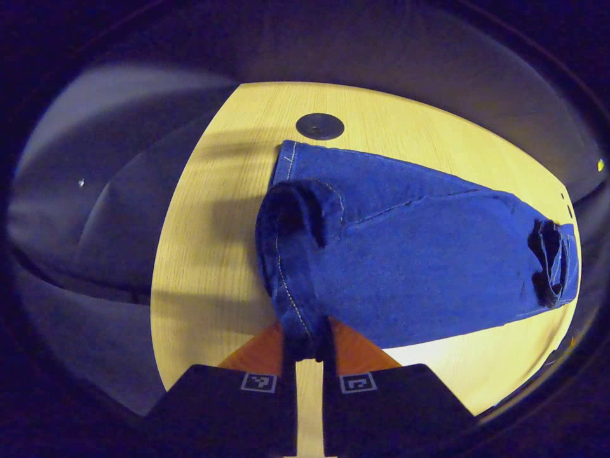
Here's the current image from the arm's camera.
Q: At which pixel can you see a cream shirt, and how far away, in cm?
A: I can't find the cream shirt in this picture.
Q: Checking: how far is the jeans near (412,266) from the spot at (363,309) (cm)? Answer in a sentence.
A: A string stretched from the jeans near (412,266) to the spot at (363,309) would measure 5.8 cm.
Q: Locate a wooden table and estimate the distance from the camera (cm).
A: (201,254), 16.4 cm
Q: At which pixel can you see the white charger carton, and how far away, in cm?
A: This image doesn't seem to have a white charger carton in it.
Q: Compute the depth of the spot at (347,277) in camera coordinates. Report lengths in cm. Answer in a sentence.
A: In this image, the depth of the spot at (347,277) is roughly 15.1 cm.
